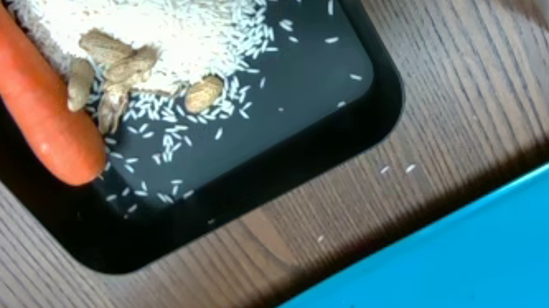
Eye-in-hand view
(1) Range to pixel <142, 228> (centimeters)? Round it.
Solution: That's 31 centimeters.
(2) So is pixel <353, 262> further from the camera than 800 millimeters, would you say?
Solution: no
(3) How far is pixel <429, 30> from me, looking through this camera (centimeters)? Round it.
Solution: 26 centimeters or so.
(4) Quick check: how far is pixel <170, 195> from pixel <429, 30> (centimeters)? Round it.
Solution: Straight line: 16 centimeters.
